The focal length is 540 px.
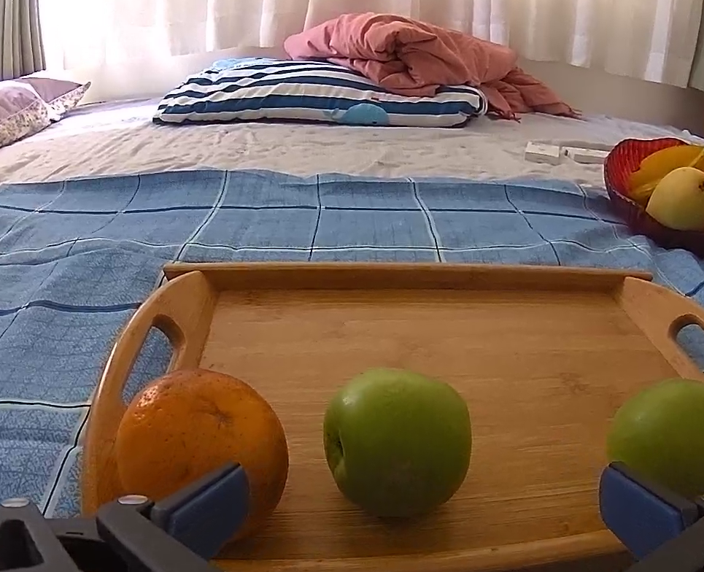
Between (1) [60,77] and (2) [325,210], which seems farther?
(1) [60,77]

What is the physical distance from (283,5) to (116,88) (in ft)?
1.866

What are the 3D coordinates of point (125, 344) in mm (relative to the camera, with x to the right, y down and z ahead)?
(-116, 27, 258)

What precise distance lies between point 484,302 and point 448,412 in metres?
0.191

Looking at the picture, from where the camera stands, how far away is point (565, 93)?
158.6 cm

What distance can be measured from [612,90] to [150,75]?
57.99 inches

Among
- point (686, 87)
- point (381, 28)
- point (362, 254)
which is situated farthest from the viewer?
point (686, 87)

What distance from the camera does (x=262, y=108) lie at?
1.066m

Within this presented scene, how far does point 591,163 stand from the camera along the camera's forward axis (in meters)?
0.886

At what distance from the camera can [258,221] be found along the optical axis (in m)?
0.514

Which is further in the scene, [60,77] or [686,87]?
[686,87]

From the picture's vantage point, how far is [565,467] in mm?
231

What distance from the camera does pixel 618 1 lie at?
4.745 ft

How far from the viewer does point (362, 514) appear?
20.8 cm

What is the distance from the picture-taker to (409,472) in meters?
0.185

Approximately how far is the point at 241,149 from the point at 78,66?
1.049 m

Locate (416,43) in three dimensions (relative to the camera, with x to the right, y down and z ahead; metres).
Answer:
(0.119, -0.505, 1.046)

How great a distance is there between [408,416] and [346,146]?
2.449 feet

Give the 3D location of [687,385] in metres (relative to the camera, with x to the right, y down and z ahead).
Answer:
(0.137, 0.039, 0.190)

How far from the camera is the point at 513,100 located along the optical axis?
4.627 ft

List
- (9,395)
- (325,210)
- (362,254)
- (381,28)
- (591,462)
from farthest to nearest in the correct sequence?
(381,28) > (325,210) > (362,254) > (9,395) > (591,462)

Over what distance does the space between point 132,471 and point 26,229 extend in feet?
1.404

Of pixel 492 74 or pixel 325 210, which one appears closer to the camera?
pixel 325 210
